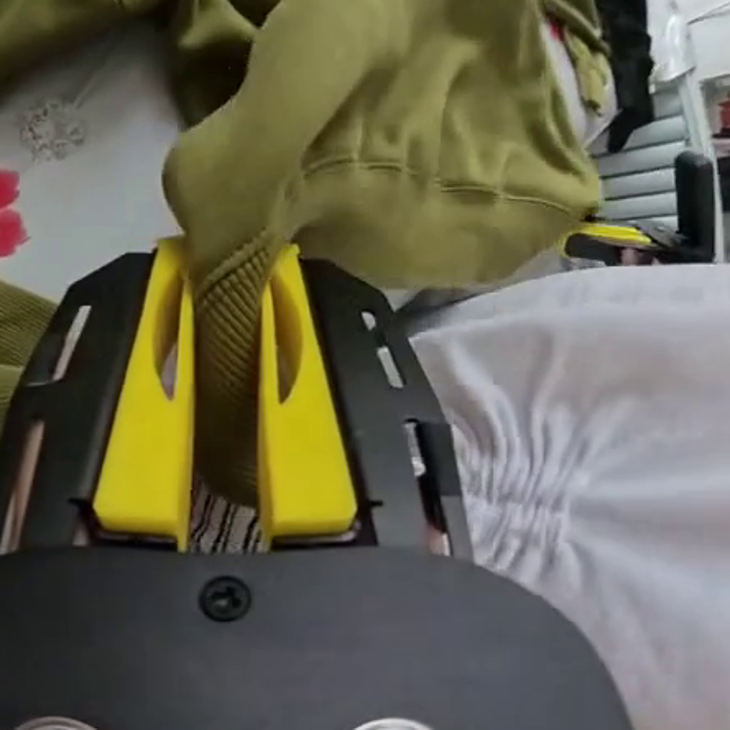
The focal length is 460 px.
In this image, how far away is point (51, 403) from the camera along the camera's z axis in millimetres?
69

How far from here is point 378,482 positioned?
77 millimetres

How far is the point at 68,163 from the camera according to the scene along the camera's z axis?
196 mm

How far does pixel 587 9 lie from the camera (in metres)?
0.645

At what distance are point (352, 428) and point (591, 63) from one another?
0.935m

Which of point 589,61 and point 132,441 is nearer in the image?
point 132,441

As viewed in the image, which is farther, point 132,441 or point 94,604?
point 132,441

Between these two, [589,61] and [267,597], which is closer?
[267,597]

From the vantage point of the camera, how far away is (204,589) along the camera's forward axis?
54 mm

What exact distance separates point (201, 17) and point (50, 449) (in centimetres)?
26.5

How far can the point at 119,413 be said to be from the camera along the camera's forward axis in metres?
0.072

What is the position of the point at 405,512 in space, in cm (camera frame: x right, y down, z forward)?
(0.7, 2.3, 7.4)

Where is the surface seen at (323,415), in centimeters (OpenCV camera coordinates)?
(-0.7, 0.9, 8.3)

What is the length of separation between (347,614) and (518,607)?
0.080 feet

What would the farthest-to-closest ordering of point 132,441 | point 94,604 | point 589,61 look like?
point 589,61, point 132,441, point 94,604

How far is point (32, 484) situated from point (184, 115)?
0.834 ft

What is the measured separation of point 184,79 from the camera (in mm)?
232

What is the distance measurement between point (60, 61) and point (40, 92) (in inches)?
0.95

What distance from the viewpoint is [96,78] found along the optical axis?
0.196 meters

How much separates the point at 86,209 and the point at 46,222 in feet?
0.078

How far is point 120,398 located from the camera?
74mm

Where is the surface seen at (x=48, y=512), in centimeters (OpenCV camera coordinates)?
(-4.5, 2.5, 5.8)

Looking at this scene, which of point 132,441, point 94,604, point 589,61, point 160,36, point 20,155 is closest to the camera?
point 94,604
